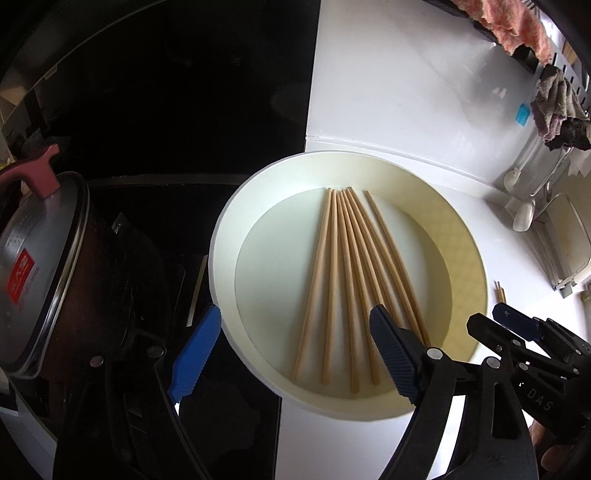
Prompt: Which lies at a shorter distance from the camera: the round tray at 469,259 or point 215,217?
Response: the round tray at 469,259

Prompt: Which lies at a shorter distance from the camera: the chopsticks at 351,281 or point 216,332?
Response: point 216,332

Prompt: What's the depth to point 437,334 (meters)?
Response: about 0.205 m

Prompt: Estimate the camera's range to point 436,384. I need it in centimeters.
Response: about 5.2 cm

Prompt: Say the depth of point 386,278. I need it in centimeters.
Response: about 23.8 cm

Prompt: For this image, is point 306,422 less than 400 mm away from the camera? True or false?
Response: true

